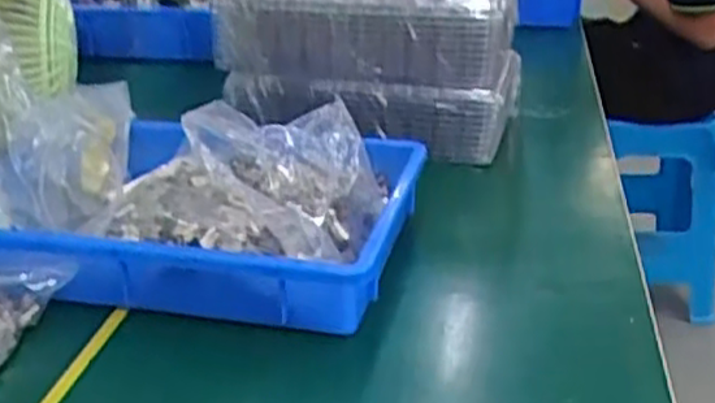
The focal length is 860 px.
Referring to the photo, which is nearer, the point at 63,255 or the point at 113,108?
the point at 63,255

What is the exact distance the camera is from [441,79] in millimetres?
866

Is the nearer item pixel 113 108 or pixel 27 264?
pixel 27 264

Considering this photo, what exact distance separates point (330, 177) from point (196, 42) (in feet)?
2.076

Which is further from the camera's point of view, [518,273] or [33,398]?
[518,273]

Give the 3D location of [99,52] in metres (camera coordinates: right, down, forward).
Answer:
(-0.394, -0.228, 1.330)

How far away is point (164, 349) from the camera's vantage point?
661 mm

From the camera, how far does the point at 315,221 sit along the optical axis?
0.621 meters

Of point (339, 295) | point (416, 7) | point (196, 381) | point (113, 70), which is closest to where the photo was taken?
point (339, 295)

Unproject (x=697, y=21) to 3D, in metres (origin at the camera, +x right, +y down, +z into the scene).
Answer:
(0.624, -0.331, 1.558)

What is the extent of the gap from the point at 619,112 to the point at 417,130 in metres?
0.976

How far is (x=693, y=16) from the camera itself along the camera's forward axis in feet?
5.029

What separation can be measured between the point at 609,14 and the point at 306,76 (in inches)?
41.35

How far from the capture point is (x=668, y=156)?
1.859 metres

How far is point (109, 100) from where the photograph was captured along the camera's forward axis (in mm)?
798

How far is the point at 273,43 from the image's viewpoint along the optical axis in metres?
0.917

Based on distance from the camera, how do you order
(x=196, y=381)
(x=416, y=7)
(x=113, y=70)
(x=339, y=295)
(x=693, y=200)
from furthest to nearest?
1. (x=693, y=200)
2. (x=113, y=70)
3. (x=416, y=7)
4. (x=196, y=381)
5. (x=339, y=295)

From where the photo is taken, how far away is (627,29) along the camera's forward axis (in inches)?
71.25

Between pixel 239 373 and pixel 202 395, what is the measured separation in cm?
3.8

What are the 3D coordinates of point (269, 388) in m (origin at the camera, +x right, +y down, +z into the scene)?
(-0.066, 0.141, 0.655)

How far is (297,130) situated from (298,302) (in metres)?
0.132

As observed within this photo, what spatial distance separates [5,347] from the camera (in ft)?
1.974

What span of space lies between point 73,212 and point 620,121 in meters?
1.310
